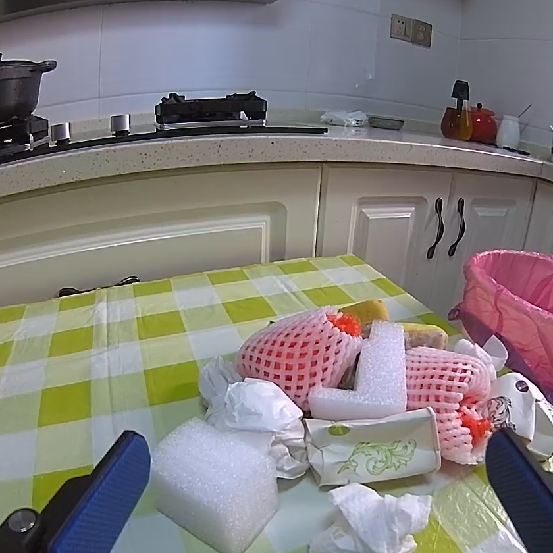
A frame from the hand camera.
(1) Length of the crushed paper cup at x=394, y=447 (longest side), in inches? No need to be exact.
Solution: about 4 in
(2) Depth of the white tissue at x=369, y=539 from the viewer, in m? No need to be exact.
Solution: about 0.20 m
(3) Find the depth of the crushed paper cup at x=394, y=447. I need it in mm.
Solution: about 278 mm
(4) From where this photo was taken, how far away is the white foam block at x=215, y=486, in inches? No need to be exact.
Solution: about 8 in
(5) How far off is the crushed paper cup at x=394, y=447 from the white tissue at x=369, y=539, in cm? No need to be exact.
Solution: about 9 cm
